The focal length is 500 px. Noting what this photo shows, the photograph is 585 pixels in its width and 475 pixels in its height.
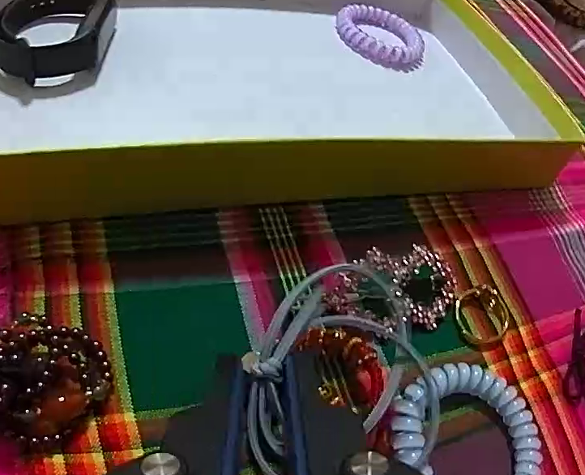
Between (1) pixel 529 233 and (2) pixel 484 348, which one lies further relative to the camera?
(1) pixel 529 233

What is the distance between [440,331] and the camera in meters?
0.160

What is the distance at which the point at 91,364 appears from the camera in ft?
0.391

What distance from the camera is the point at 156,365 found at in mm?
128

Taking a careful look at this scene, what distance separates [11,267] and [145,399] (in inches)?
2.24

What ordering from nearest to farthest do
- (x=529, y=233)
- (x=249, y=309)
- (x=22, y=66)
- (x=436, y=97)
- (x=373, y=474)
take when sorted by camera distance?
(x=373, y=474) → (x=249, y=309) → (x=22, y=66) → (x=529, y=233) → (x=436, y=97)

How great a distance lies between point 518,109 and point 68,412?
242mm

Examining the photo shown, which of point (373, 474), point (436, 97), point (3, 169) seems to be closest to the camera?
point (373, 474)

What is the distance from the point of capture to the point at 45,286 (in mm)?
132

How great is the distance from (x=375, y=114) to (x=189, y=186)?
104 millimetres

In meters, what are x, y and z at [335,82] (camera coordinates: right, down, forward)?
(0.021, -0.072, 0.223)

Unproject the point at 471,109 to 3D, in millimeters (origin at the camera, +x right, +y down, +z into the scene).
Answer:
(95, -67, 245)

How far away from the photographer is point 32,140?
159 mm

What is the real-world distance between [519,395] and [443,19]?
0.741 ft

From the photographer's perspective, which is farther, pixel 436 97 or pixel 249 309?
pixel 436 97

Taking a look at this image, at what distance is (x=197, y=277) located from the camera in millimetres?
148

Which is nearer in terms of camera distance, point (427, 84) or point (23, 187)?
point (23, 187)

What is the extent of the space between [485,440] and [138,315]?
4.44 inches

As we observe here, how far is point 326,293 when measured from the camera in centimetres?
15.3

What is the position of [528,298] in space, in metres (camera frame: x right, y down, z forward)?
(0.093, 0.024, 0.179)

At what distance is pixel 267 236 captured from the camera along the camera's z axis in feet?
0.538

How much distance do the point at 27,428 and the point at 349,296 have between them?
0.334 feet

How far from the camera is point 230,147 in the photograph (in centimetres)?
13.7
